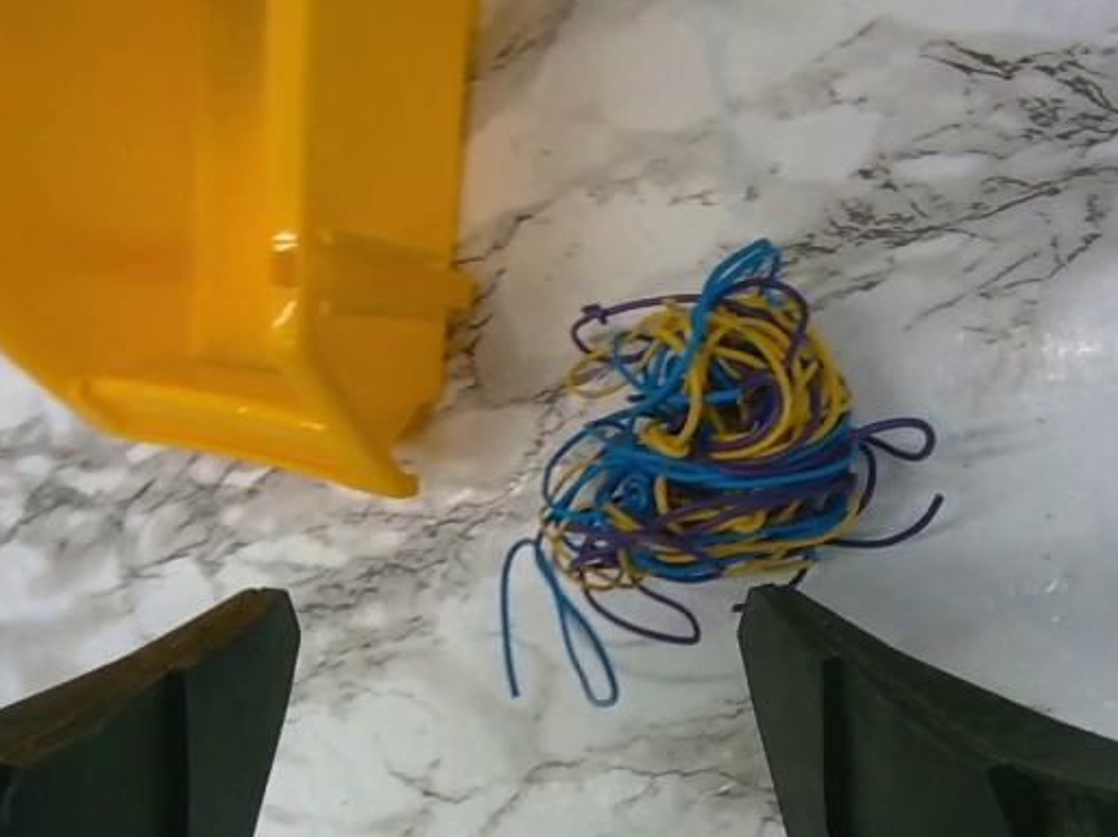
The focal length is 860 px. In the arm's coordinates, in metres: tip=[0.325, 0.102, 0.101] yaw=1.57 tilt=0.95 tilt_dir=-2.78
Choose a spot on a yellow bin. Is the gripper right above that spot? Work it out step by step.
Yellow bin: pixel (203, 162)
Where the gripper would land: (625, 579)
Offset right in the picture ≈ -0.146 m
Offset up in the picture ≈ 0.126 m
Picture right, in the arm's axes = (cos(yaw), sin(yaw)) = (cos(1.57), sin(1.57)) = (0.001, 1.000)
Picture up, in the arm's axes = (-sin(yaw), cos(yaw)) = (-1.000, 0.001)
Move = offset right · picture right + offset up · picture up = -0.146 · (0.001, 1.000) + 0.126 · (-1.000, 0.001) = (-0.126, -0.146) m
Target = tip + move = (0.325, 0.102) + (-0.126, -0.146) = (0.199, -0.044) m
Length of the move = √((-0.126)² + (-0.146)²) = 0.193 m
Lined up (within 0.02 m)? 0.193 ≥ 0.02, so no
